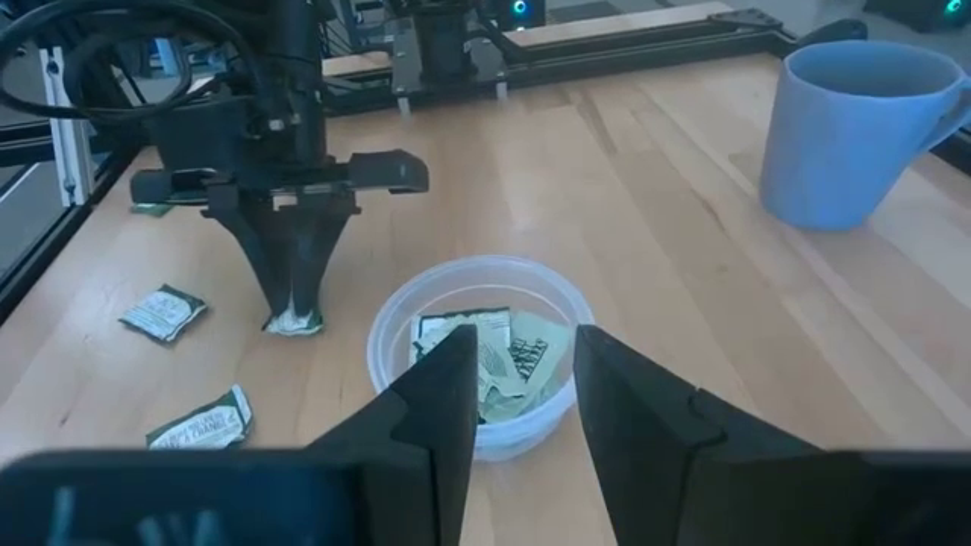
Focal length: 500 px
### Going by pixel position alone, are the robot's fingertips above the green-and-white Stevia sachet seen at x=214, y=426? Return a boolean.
True

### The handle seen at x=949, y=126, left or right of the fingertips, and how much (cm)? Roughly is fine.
26 to the right

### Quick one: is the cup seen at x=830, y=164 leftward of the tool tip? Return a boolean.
False

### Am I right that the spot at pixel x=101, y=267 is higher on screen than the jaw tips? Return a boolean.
True

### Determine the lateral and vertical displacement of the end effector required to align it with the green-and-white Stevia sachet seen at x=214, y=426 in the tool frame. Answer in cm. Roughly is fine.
16 to the left; 12 down

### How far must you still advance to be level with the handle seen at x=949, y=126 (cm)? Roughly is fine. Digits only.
20

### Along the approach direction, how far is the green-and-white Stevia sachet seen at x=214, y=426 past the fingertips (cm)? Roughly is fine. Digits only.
12

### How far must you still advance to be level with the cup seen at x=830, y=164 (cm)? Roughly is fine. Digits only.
21

